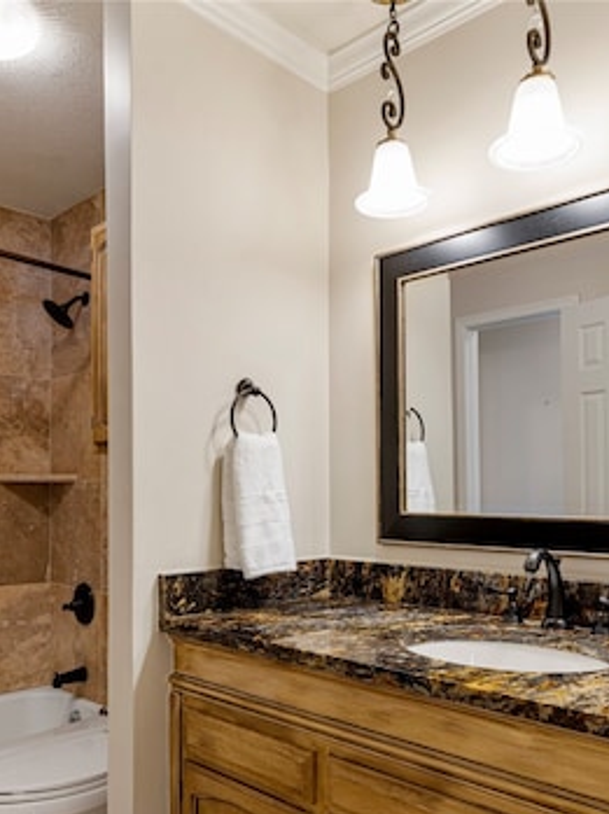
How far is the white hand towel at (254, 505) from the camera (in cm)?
182.6
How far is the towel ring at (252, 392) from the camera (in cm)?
192.0
